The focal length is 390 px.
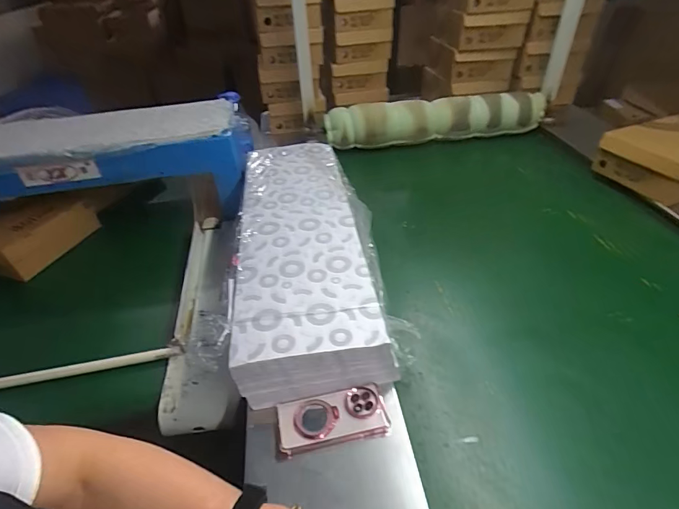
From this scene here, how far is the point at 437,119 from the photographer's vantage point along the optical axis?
1380 millimetres

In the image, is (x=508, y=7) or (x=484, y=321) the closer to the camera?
(x=484, y=321)

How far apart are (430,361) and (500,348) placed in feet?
0.424

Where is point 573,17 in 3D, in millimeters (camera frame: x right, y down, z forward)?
(784, -797, 1319)

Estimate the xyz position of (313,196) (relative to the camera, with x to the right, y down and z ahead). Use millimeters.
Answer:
(-62, -139, 946)

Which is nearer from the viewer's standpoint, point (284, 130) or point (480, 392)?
point (480, 392)

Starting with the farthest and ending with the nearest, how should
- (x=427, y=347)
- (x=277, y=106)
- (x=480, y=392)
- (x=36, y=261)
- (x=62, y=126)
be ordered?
(x=277, y=106), (x=62, y=126), (x=36, y=261), (x=427, y=347), (x=480, y=392)

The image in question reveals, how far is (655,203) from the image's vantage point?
1.057m

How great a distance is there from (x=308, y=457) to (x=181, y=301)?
49.3 centimetres

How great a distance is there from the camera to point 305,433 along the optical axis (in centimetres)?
56.4

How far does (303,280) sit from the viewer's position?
0.708 meters

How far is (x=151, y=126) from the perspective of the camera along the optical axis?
105.4 centimetres

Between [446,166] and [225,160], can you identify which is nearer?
[225,160]

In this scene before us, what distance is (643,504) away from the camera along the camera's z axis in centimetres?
52.7

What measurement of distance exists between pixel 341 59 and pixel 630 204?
1064mm

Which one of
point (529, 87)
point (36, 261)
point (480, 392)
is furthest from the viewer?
point (529, 87)

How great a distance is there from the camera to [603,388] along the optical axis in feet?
2.114

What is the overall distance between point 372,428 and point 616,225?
109.0cm

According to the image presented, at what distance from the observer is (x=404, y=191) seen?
1334 millimetres

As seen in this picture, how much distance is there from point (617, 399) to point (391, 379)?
1.195ft

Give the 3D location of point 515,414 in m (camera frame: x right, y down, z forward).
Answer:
(0.277, 0.253, 0.620)

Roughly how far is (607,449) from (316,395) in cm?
44.0

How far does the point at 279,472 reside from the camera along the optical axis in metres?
0.541
